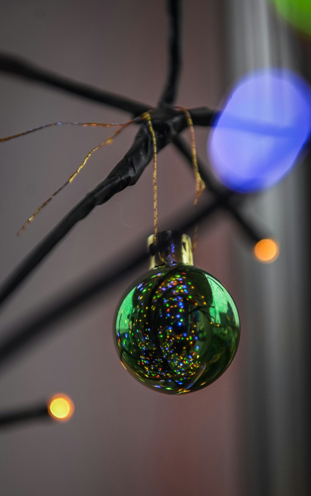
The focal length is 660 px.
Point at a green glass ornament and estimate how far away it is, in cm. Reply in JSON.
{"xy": [176, 322], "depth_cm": 15.1}
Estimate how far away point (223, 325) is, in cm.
15.6
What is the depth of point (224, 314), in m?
0.157
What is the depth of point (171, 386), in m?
0.157
